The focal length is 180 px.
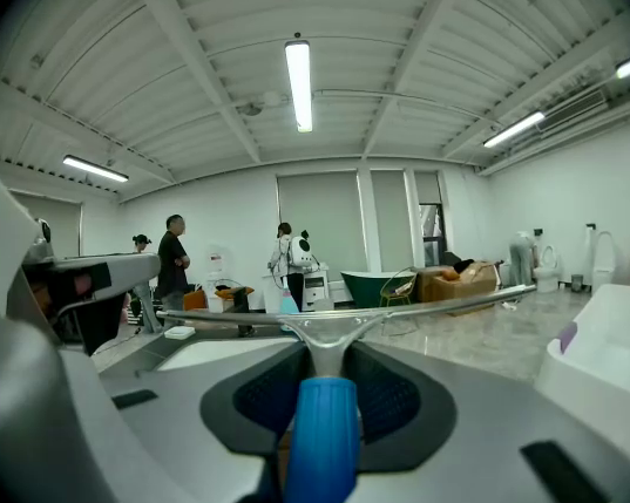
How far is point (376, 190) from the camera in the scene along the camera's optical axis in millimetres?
3011

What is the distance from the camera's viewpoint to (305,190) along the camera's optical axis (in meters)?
3.055

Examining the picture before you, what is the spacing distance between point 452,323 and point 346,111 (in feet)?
9.525

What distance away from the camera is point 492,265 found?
1.683m

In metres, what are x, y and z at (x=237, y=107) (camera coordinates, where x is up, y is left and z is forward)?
(1.671, 0.922, 1.659)

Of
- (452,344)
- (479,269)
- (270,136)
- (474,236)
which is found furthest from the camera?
(474,236)

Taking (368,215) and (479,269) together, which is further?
(368,215)

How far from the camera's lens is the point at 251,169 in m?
2.993

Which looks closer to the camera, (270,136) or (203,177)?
(270,136)

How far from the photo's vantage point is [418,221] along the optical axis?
9.663 feet

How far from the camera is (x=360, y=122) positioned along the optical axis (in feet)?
6.966

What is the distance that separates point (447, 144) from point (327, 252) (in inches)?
116.80

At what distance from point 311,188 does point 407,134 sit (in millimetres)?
1853

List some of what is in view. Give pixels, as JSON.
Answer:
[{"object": "handle", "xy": [320, 439]}, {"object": "blade", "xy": [424, 306]}]

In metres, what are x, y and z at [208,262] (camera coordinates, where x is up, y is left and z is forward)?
(-0.167, 1.772, 2.721)

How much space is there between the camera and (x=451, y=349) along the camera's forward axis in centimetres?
116.5

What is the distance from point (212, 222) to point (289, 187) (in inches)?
59.74

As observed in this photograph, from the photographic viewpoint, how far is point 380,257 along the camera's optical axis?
9.799 ft
